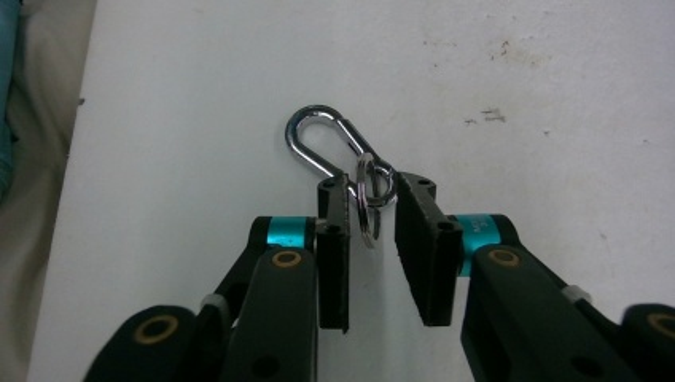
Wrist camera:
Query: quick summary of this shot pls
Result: Two black gripper jaws with teal metal parts are on either side of a small ring attached to a silver carabiner, over a slightly marked white surface.
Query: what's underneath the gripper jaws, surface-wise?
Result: a flat white surface
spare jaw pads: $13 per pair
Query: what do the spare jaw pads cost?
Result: $13 per pair
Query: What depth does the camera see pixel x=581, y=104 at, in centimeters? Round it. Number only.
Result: 14
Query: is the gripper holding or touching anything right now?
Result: The jaws are open around a small metal ring at the end of a carabiner, with no clear firm grip on it.
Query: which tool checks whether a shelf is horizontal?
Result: a spirit level
